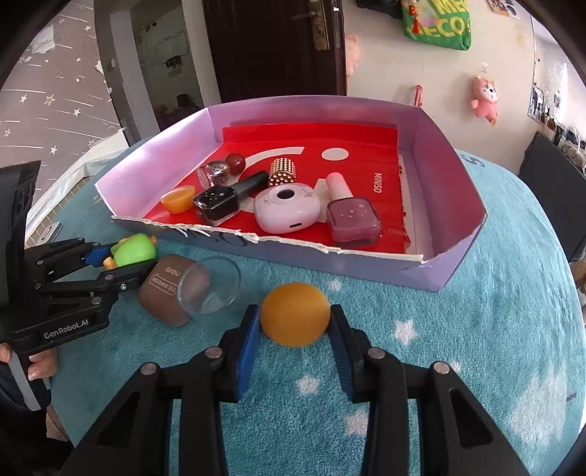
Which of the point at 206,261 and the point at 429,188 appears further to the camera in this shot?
the point at 429,188

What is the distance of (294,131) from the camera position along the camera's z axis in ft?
0.865

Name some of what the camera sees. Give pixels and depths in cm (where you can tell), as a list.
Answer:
- purple box [458,227]: 10.2 cm
- clear plastic dome [211,286]
- green-hooded bear toy [134,251]: 13.6 cm
- brown eye shadow case [165,293]: 12.4 cm
- orange half-ball [295,315]: 10.8 cm

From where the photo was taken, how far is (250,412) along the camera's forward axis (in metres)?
0.092

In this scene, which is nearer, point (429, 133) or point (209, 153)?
point (429, 133)

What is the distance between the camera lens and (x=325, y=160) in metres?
0.235

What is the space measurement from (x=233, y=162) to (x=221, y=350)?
19.9cm

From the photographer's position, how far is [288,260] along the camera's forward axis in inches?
5.46

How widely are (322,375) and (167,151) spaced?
295 millimetres

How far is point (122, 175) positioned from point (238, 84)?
1104 millimetres

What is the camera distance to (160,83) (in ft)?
9.429

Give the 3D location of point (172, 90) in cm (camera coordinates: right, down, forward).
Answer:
(-232.4, -313.2, 298.9)

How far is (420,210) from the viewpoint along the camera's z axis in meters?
0.170

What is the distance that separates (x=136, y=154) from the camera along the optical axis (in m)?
0.192

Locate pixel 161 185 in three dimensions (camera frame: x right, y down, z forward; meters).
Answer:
(-0.167, -0.087, 0.239)

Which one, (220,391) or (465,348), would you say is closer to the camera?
(220,391)

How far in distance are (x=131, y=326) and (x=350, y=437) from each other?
6.25 inches

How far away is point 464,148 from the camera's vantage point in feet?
2.748
